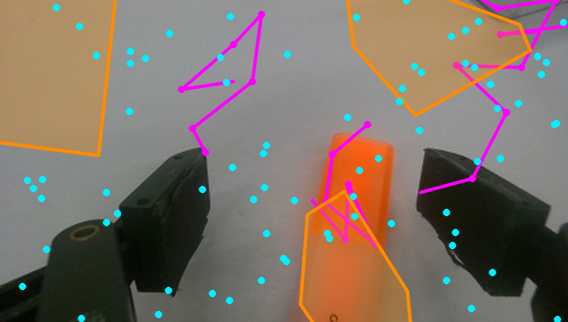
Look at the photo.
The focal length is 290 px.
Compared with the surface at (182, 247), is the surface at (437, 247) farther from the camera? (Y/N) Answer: Y
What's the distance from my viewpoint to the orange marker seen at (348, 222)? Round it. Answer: Its depth is about 9 centimeters.
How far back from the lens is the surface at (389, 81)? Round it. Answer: Roughly 15 centimeters from the viewpoint.
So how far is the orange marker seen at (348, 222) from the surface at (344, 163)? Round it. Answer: That's roughly 2 centimeters.
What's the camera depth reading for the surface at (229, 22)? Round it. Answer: 17 centimeters or so.
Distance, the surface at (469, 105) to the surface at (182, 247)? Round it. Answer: Roughly 14 centimeters in a straight line.
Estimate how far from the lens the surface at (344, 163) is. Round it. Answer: That's 10 centimeters.
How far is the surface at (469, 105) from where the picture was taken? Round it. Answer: Close to 14 centimeters.
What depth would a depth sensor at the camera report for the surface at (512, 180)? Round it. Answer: It's 12 centimeters away.
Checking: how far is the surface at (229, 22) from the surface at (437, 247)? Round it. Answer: Best guess: 15 centimeters.
